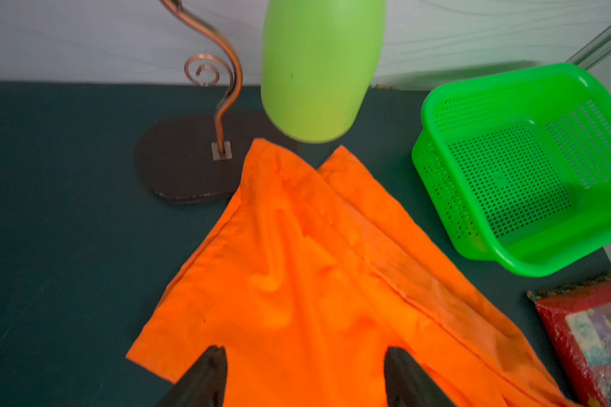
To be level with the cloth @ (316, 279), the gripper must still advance 0.20 m.
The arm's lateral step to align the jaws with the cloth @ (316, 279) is 0.01 m right.
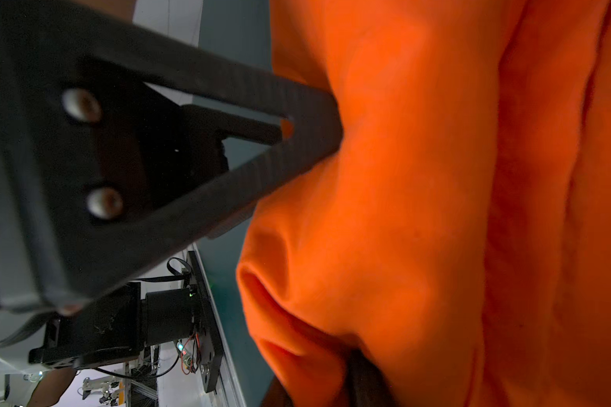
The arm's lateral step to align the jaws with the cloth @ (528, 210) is 0.06 m right.
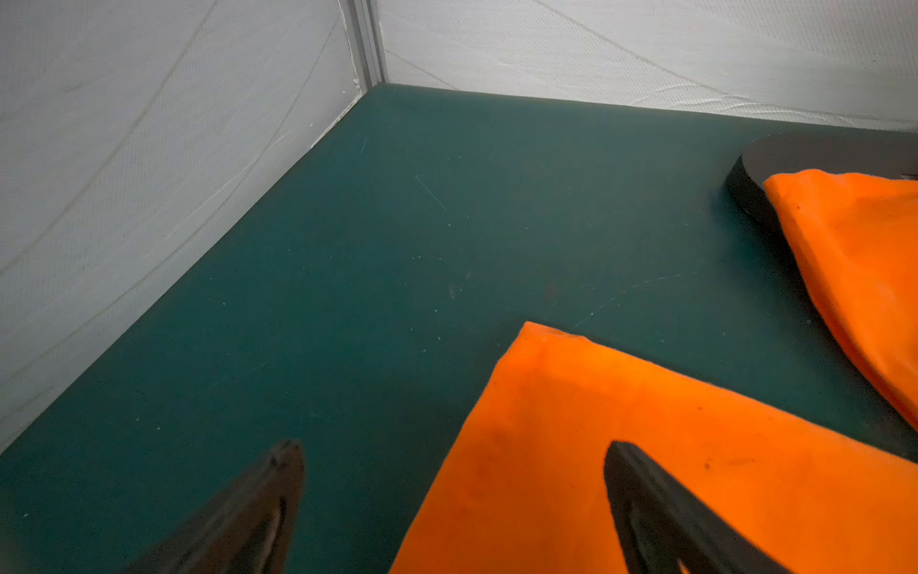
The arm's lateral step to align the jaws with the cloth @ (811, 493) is 0.15 m right.
